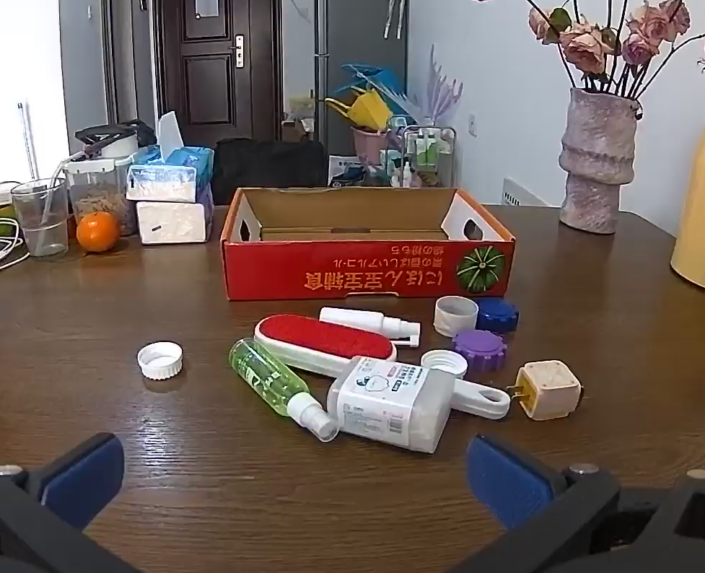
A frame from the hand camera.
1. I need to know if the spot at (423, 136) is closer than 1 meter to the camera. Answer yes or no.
no
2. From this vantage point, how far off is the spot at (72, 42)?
2.58 meters
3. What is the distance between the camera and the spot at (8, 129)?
2.51 meters
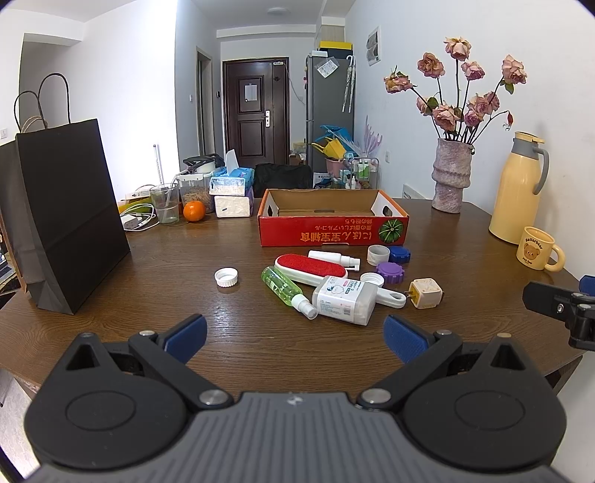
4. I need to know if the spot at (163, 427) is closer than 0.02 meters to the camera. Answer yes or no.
no
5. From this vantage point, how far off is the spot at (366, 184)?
2.31 meters
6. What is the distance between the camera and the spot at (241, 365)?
0.32 meters
